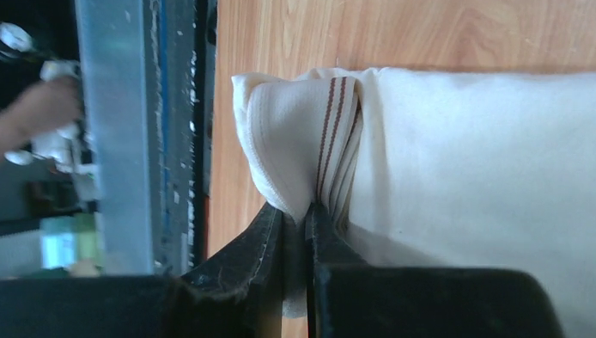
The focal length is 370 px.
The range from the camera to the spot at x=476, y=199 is 10 centimeters.
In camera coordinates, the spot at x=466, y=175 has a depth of 10 centimeters.
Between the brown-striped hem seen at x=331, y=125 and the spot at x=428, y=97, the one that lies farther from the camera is the brown-striped hem seen at x=331, y=125.
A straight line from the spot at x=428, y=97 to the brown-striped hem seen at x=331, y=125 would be 4 centimeters long.
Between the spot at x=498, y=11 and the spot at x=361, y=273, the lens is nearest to the spot at x=361, y=273.
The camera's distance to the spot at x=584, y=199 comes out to 8 centimeters.
